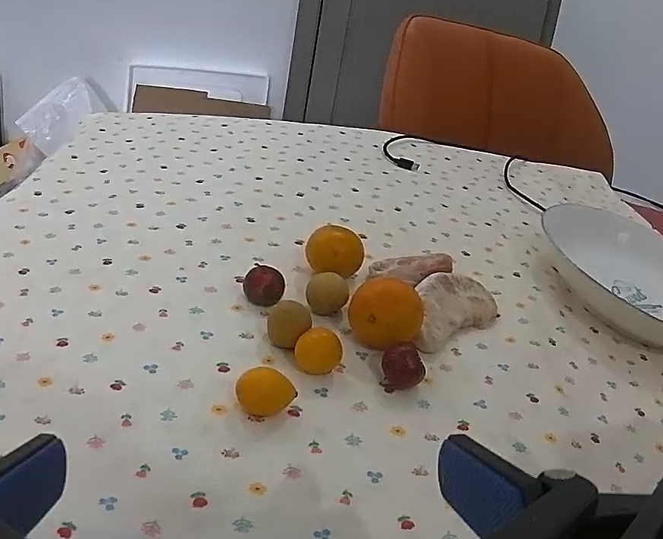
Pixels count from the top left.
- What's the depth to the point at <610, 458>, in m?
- 0.287 m
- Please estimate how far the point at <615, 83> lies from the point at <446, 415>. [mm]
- 1544 mm
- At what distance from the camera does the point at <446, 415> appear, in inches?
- 11.5 in
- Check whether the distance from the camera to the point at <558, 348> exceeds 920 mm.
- no
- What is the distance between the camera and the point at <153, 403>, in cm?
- 26.1 cm
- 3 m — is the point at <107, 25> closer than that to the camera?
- yes
